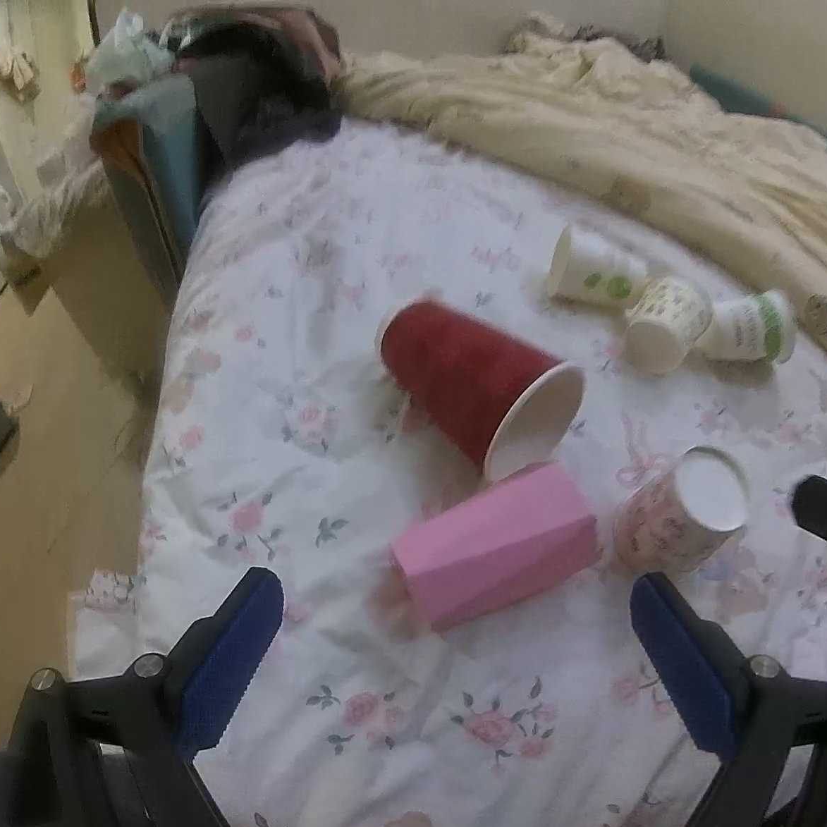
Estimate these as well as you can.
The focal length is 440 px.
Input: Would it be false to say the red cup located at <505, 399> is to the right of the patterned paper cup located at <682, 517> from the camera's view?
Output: yes
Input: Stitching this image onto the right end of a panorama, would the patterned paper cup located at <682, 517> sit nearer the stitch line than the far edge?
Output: no
